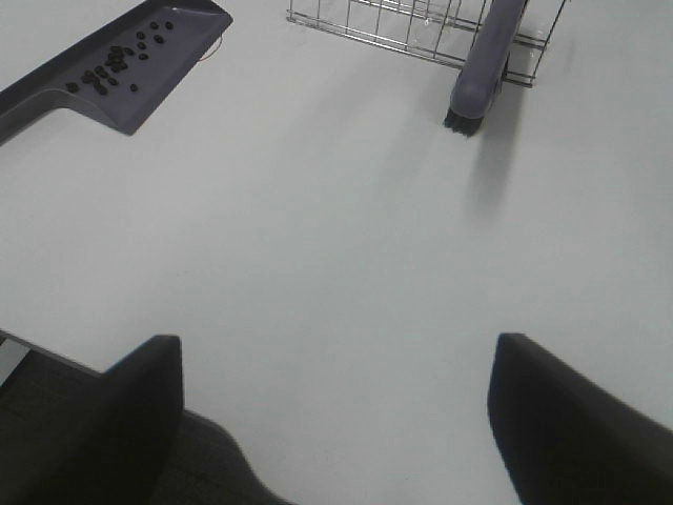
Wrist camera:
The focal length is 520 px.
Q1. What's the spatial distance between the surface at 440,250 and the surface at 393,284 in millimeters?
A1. 54 mm

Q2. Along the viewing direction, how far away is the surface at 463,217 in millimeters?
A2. 463 mm

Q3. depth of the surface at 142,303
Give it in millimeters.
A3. 393 mm

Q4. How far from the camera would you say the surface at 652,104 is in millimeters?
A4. 576 mm

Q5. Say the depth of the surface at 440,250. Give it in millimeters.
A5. 440 mm

